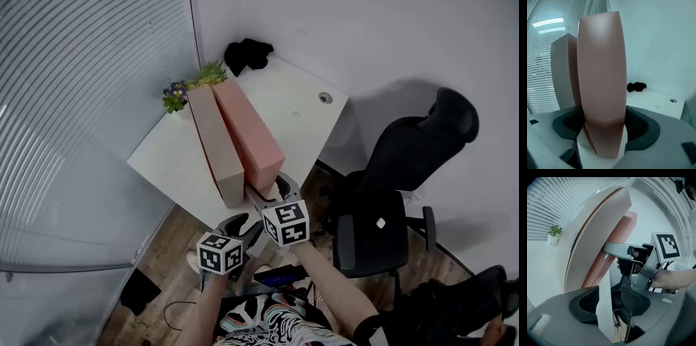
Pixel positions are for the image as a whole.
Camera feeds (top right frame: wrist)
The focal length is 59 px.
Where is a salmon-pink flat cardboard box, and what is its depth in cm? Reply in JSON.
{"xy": [602, 74], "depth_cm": 5.9}
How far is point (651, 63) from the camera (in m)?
0.53
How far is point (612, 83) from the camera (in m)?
0.06
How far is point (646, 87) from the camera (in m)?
0.61
